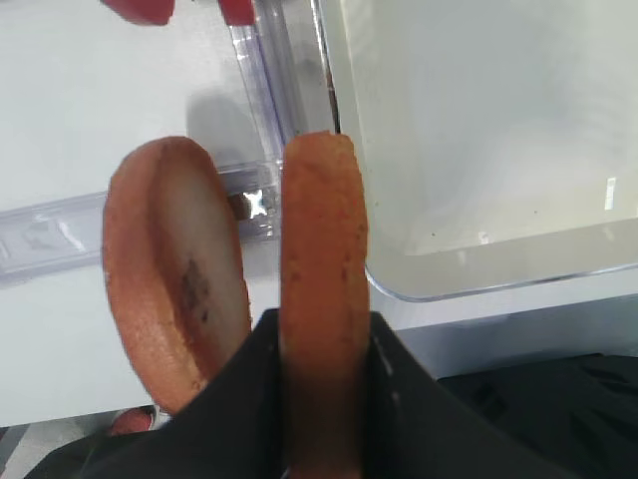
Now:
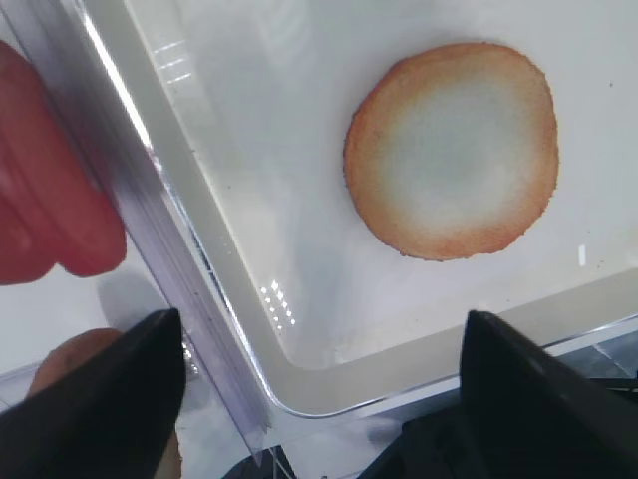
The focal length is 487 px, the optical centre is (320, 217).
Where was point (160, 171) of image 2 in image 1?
out of view
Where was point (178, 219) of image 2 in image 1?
[295, 28]
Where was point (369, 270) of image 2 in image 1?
[498, 139]
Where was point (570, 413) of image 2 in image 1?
on the gripper
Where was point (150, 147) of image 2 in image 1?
out of view
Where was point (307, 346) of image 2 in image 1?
[403, 223]
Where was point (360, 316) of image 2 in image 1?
[472, 197]
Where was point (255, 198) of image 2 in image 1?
[389, 16]
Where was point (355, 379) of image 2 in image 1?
[453, 268]
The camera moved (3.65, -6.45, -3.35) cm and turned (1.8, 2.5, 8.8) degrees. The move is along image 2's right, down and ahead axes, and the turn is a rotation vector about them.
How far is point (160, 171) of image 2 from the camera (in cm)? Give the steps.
Same point in image 1: out of view, so can't triangulate
Estimated depth ≈ 19.4 cm
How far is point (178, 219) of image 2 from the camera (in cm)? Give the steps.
Same point in image 1: (295, 28)
Lens distortion: small
With the camera's turn undone = (295, 28) rotated by (-1.8, -2.5, -8.8) degrees = (247, 52)
Disparity in y = 52 − 219 = -167 px
Pixels from centre = 52 − 217 = -165 px
Depth = (focal length × move down − pixels from centre × move ahead) / disparity = (487 × (-6.45) − (-165) × (-3.35)) / (-167) = (-3141.15 − 552.75) / (-167) = -3693.9 / (-167) = 22.1 cm
